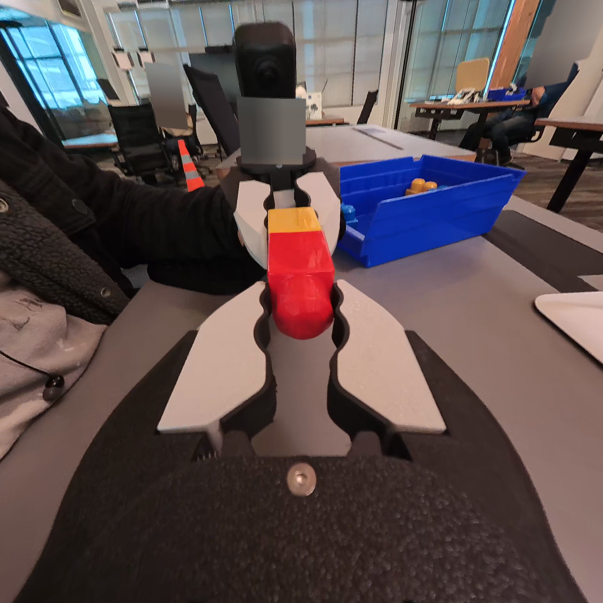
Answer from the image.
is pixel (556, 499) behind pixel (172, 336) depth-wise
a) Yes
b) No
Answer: b
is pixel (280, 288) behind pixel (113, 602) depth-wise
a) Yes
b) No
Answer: a
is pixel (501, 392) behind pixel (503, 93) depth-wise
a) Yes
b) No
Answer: b
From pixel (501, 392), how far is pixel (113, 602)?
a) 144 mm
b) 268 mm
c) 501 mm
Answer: b
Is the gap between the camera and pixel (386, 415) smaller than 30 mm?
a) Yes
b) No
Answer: b
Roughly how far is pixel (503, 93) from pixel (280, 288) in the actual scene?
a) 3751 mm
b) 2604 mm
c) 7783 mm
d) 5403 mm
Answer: a
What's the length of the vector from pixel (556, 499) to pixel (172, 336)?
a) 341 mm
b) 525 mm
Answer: a
